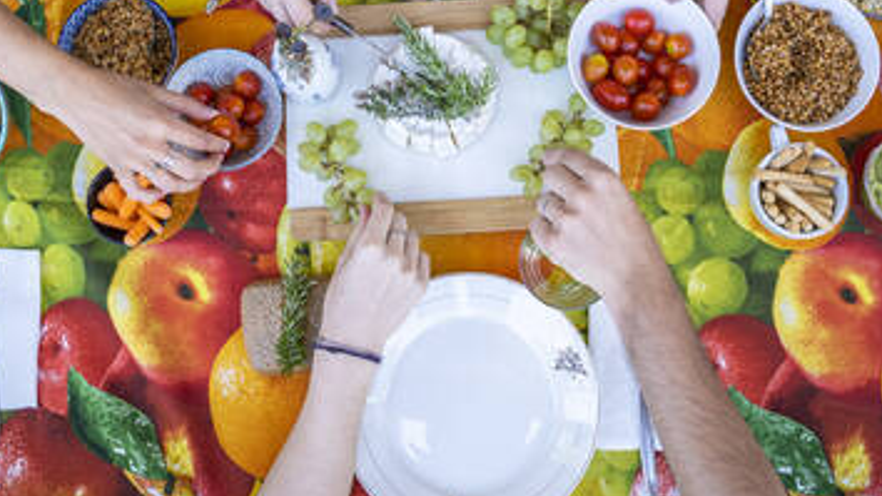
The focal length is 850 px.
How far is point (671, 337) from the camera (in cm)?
75.7
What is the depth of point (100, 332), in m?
0.849
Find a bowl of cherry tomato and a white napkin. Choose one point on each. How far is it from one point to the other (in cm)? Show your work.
Bowl of cherry tomato: at (644, 56), depth ≈ 84.0 cm
White napkin: at (3, 332), depth ≈ 84.4 cm
Gap in the image plane ≈ 68.8 cm
Depth gap = 84.4 − 84.0 = 0.4 cm
Distance = √(gap in the image plane² + depth gap²) = √(68.8² + 0.4²) = 68.8 cm
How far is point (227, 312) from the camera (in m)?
0.856
